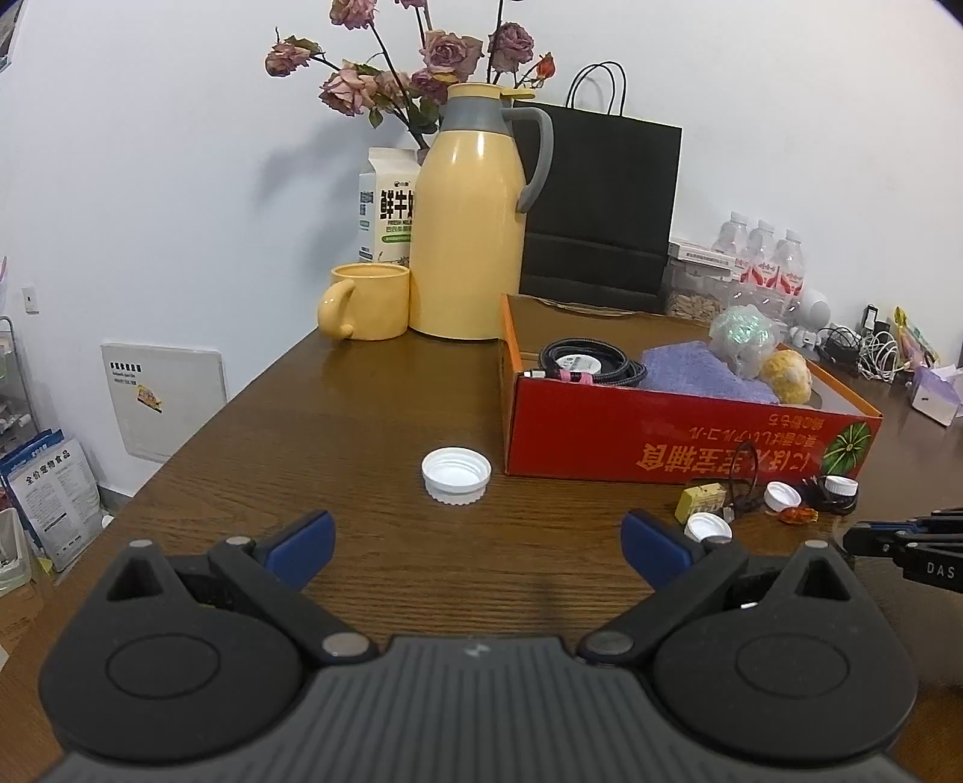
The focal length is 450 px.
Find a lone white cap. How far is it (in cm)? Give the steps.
Location: (455, 475)
Endpoints: (420, 471), (489, 481)
Apparent span = √((489 − 420)² + (481 − 471)²) = 70 px
True span ≈ 4.1 cm
Distance = focal length × true span / apparent span = 450 × 4.1 / 70 = 26.4 cm
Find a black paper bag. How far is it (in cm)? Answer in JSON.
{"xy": [602, 199], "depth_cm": 58.7}
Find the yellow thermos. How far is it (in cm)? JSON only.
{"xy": [469, 229], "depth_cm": 47.8}
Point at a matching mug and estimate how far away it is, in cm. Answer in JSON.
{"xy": [366, 302], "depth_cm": 48.8}
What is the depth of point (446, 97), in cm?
47.0
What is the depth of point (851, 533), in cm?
21.0
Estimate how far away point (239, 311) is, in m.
0.81
